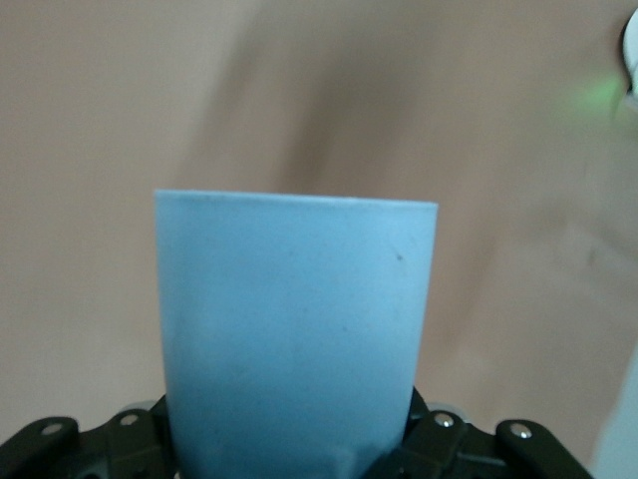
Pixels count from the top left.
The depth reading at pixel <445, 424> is 0.109 m.
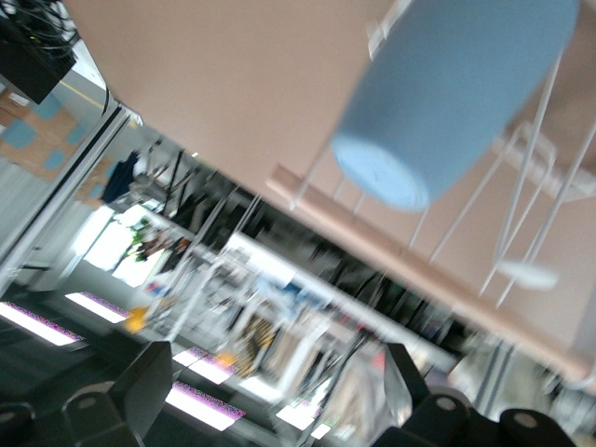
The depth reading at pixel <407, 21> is 0.160 m.
